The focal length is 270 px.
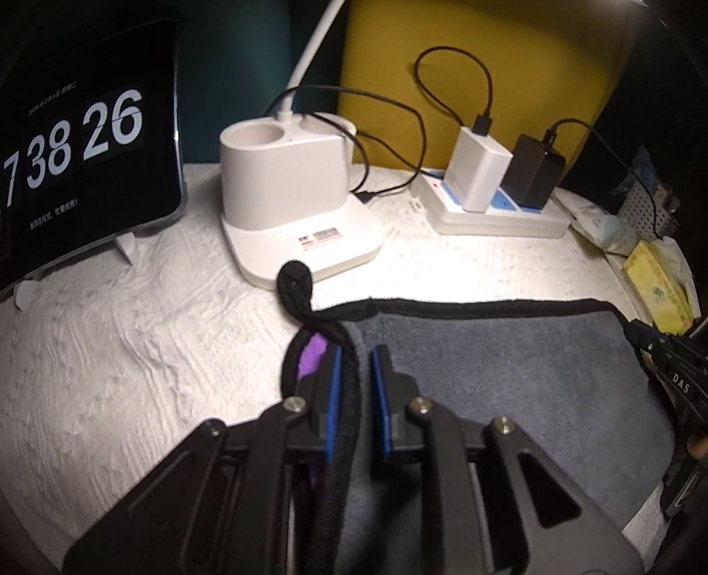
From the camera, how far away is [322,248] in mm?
172

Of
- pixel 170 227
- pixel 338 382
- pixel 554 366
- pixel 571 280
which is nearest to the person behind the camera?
pixel 338 382

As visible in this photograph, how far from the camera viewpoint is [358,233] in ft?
0.613

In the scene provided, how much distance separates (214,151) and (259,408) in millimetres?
233

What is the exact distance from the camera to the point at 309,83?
0.188m

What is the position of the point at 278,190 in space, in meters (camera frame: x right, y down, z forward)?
(-0.046, -0.059, 0.156)

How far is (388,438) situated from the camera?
66 millimetres

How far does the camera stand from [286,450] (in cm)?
6.0

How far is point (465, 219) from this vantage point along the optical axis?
0.208 m

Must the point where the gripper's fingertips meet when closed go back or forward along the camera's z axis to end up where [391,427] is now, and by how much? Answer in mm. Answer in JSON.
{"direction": "back", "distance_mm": 62}

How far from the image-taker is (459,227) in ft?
0.699

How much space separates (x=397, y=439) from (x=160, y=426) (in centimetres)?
11.1

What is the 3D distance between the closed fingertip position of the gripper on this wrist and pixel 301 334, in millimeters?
28

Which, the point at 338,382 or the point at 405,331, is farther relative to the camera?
the point at 405,331

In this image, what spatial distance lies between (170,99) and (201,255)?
125mm

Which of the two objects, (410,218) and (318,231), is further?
(410,218)

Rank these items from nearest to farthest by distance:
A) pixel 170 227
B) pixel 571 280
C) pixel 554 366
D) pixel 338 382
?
pixel 338 382 → pixel 554 366 → pixel 170 227 → pixel 571 280

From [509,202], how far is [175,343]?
29.5 cm

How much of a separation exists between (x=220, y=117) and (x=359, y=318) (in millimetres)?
209

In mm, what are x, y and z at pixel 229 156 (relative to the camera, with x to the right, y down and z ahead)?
(-72, -76, 134)

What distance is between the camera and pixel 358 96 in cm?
19.9

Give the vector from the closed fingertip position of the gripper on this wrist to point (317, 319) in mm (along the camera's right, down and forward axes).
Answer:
(-17, -18, 3)

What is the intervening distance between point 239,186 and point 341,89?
89mm

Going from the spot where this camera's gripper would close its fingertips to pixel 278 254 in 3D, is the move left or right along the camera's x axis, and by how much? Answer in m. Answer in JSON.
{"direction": "left", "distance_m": 0.045}

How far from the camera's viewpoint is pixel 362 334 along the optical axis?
13.0cm

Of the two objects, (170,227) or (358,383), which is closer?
(358,383)

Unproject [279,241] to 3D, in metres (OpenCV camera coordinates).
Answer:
(-0.047, -0.028, 0.168)
